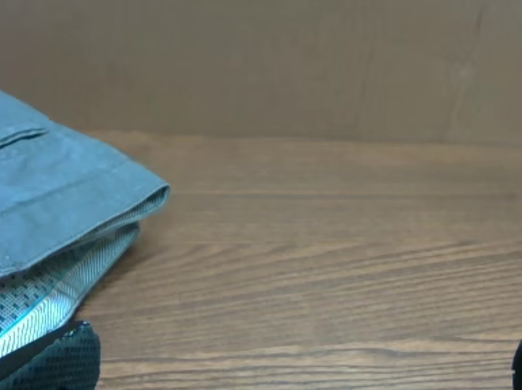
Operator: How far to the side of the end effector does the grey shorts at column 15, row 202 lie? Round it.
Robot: Left 18cm
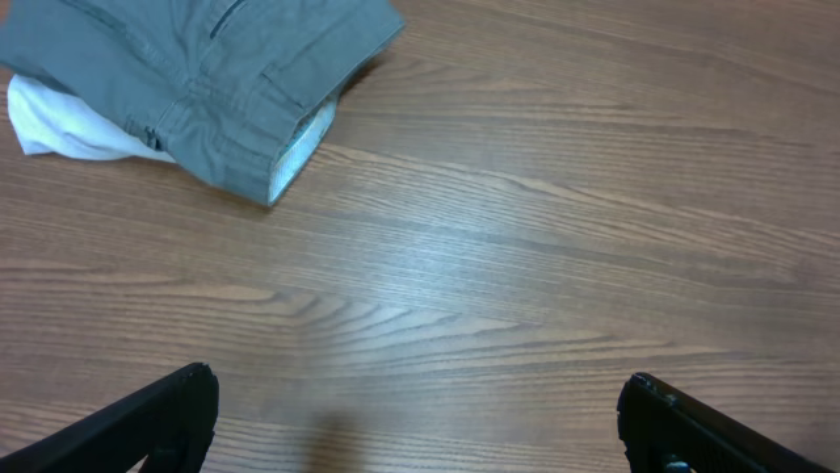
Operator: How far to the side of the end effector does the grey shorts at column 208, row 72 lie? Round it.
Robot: Left 18cm
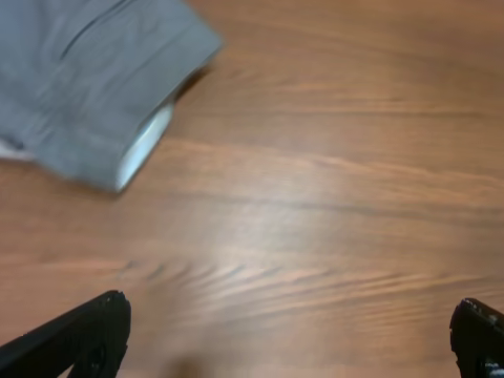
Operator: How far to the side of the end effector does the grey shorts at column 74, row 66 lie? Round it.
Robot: Left 23cm
